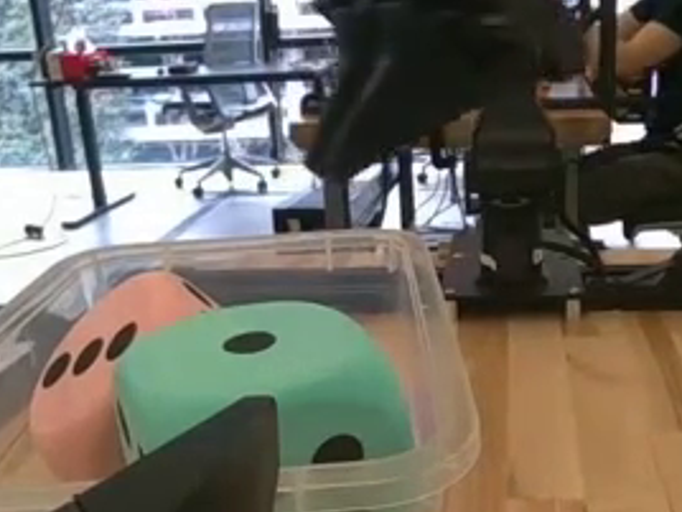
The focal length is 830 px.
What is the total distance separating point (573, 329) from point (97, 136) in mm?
4230

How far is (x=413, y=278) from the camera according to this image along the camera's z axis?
1.270ft

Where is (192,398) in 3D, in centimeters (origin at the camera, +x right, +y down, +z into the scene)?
(-4.0, 3.9, 22.9)

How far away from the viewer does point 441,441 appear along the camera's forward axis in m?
0.224

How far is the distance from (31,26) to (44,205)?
939 mm

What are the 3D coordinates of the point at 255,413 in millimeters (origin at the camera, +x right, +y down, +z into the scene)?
(-10, 19, 100)

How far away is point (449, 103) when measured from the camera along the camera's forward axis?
0.355 meters

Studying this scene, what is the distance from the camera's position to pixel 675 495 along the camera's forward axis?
0.438 metres

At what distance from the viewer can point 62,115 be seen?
466.4 centimetres

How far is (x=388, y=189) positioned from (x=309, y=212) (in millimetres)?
291

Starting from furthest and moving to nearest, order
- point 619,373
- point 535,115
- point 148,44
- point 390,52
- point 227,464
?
point 148,44 > point 535,115 > point 619,373 > point 390,52 > point 227,464

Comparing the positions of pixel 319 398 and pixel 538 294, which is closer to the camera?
pixel 319 398

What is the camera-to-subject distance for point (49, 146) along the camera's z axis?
15.417 feet

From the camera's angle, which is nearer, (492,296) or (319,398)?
(319,398)

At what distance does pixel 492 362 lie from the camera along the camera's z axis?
62.8 centimetres

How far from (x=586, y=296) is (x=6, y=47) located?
178.63 inches

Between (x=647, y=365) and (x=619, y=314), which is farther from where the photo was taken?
(x=619, y=314)

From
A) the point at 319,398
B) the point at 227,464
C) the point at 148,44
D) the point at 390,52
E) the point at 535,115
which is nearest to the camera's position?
the point at 227,464

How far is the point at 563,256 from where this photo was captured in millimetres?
752

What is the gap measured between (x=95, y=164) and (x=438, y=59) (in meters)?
4.374

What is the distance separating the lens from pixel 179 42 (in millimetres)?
4417

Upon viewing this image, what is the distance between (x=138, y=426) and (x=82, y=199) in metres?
4.563

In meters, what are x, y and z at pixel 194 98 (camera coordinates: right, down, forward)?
(-0.746, -0.817, 4.416)
